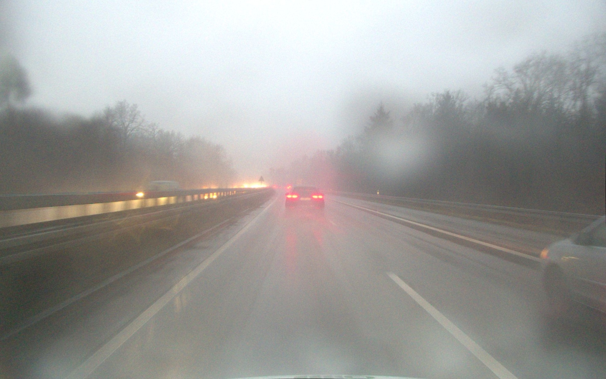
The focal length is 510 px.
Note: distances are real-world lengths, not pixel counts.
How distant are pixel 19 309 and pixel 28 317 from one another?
0.18 m

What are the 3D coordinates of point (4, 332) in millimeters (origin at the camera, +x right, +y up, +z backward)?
(-2884, -1320, -4842)

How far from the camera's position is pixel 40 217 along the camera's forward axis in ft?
27.1

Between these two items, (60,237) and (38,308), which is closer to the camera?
(38,308)

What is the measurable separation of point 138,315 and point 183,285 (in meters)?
1.88

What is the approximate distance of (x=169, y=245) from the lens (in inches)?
453

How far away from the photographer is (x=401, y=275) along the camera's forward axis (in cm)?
888

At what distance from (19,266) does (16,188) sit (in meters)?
1.77

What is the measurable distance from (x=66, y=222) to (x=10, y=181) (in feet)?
4.64

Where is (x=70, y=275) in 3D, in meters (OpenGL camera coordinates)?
(-3.29, -1.18, -7.06)

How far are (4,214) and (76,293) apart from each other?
1.47 meters

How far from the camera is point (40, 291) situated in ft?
20.3

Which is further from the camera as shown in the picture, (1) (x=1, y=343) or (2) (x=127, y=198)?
(2) (x=127, y=198)

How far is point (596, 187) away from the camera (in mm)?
37365

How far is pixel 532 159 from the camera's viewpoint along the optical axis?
72221mm

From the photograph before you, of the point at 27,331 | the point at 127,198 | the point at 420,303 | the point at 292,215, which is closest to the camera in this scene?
the point at 27,331

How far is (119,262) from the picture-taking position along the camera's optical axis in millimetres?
8888

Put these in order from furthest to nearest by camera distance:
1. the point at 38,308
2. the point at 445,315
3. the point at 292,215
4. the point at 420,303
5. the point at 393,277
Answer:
the point at 292,215
the point at 393,277
the point at 420,303
the point at 445,315
the point at 38,308

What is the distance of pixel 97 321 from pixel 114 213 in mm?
5179

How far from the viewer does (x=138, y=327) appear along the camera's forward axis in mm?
5654

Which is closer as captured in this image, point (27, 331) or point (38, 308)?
point (27, 331)

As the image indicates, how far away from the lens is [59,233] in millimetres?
7207

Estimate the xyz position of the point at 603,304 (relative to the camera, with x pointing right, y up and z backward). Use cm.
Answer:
(323, -123, -556)
